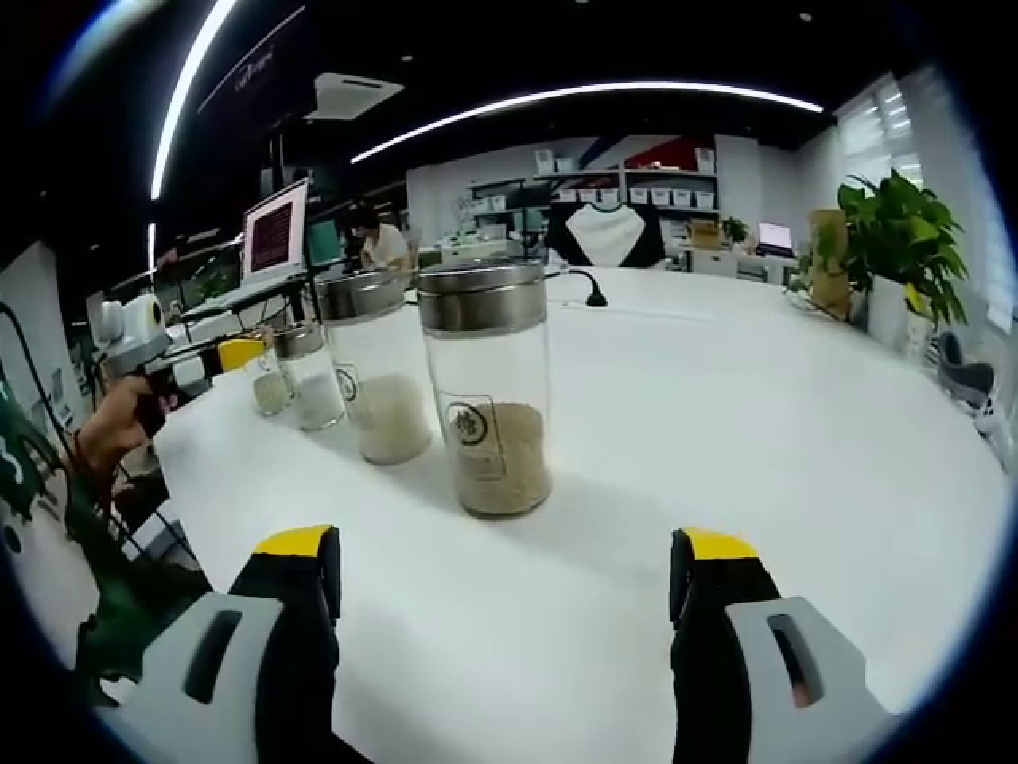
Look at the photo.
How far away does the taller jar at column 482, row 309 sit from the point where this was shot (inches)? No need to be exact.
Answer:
about 5 inches
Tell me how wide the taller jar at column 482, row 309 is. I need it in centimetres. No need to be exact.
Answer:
about 5 centimetres
